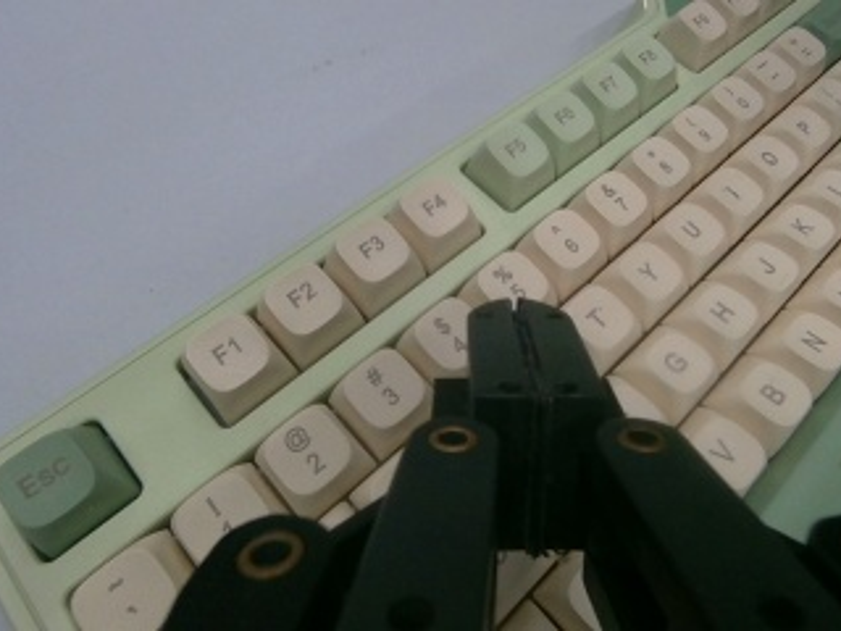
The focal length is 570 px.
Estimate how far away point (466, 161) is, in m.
0.156
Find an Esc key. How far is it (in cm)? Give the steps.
Position in the image: (61, 482)
Endpoints: (35, 446), (97, 528)
Size in the image = √((97 - 35)² + (528 - 446)²) = 103 px
Physical size ≈ 1.9 cm
Depth = focal length · physical size / size in the image = 570 · 1.9 / 103 = 10.5 cm
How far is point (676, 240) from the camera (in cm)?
14.3
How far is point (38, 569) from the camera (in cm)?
10.4
